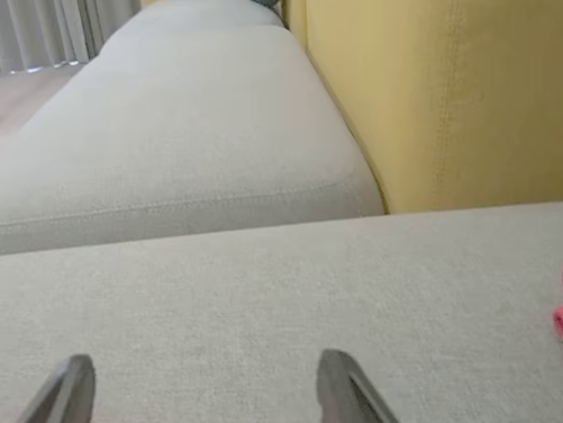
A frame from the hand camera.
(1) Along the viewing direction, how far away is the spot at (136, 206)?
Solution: 0.626 m from the camera.
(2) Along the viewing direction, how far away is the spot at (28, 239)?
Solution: 0.614 m from the camera.
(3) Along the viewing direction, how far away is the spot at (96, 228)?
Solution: 0.619 m from the camera.
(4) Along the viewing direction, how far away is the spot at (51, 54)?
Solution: 3.596 m from the camera.
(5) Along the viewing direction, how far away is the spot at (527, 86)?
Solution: 0.544 m from the camera.
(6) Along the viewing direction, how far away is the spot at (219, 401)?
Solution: 0.264 m from the camera.
